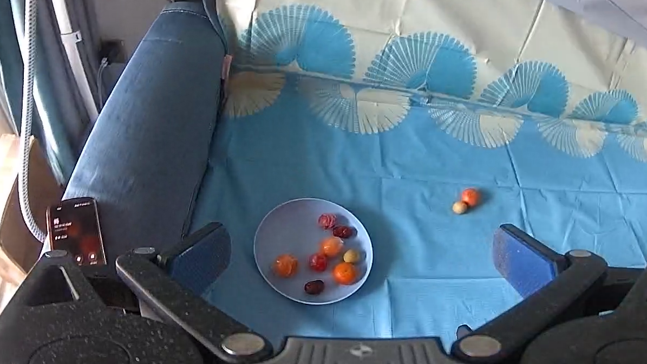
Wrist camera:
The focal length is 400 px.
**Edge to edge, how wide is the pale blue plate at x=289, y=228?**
About 20.1 cm

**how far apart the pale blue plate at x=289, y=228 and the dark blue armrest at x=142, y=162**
About 27.8 cm

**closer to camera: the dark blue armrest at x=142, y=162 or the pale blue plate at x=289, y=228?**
The dark blue armrest

